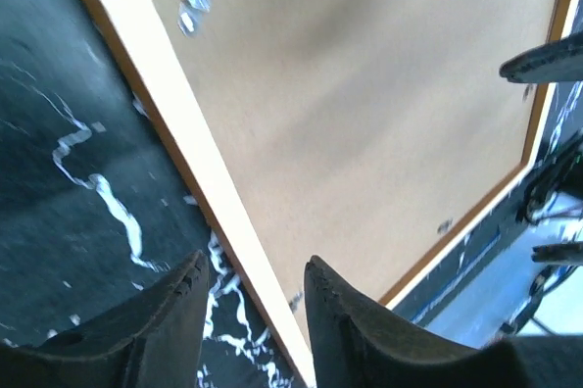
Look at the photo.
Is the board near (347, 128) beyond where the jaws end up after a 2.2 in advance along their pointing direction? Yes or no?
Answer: Yes.
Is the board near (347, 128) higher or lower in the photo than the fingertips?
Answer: Higher.
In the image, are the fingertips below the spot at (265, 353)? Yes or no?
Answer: No.
